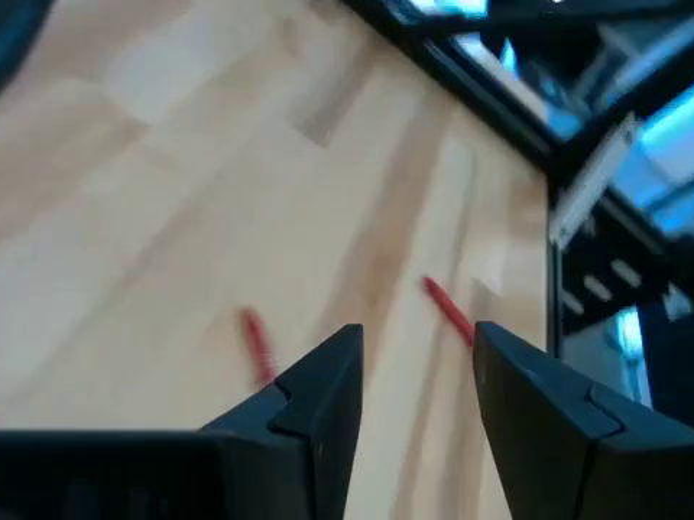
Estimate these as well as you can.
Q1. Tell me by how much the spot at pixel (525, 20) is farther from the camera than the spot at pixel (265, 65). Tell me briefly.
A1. Just about 88 mm.

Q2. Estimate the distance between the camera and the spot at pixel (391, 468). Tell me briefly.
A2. Depth: 242 mm.

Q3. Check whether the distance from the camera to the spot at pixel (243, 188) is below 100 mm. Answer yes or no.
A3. no

